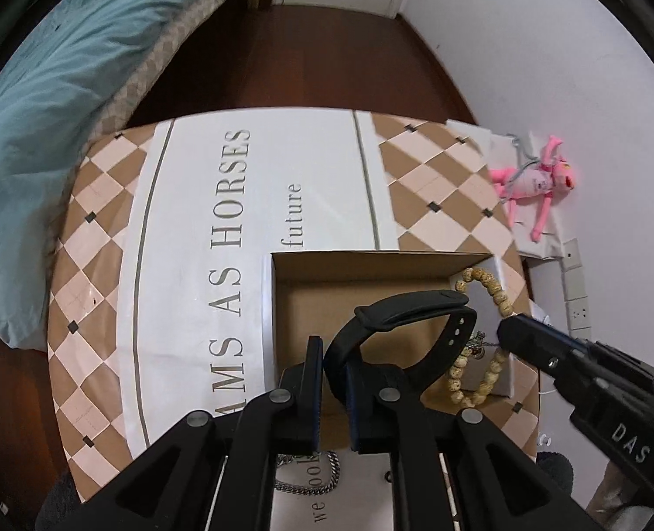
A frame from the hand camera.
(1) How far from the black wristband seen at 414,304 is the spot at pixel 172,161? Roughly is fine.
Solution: 271 mm
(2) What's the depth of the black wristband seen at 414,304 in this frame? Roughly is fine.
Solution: 112 mm
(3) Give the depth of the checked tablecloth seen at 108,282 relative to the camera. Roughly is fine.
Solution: 191 mm
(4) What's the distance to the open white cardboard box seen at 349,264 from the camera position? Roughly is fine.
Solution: 191 mm
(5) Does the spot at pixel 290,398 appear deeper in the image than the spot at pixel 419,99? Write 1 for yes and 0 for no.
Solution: 0
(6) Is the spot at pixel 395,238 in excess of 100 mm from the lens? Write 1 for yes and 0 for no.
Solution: 1
